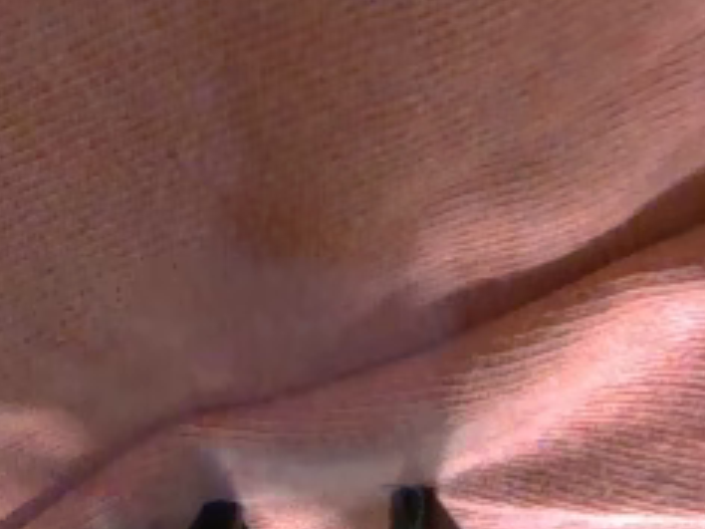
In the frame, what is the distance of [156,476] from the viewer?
8.6 centimetres

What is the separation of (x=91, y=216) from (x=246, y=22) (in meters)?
0.02

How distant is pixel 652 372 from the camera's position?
0.274 feet

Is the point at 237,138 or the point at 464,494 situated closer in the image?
the point at 237,138

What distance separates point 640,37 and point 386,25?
1.8cm

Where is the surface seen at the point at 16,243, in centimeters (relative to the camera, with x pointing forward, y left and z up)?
(7.2, 2.5, 0.2)

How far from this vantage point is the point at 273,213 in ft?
0.24

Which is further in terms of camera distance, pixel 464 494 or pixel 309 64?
pixel 464 494

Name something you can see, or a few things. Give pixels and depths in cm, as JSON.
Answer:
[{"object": "clothes", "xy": [115, 73], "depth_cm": 6.7}]

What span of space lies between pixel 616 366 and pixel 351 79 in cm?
3.4

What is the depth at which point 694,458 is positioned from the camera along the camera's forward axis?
86mm

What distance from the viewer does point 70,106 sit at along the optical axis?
67 mm

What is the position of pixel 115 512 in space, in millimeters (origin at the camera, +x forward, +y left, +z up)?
(88, 22, -22)

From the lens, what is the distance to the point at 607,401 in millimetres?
85

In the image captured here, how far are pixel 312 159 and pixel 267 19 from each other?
0.01 metres

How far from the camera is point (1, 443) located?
0.08m

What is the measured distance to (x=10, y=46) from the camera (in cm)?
6.4
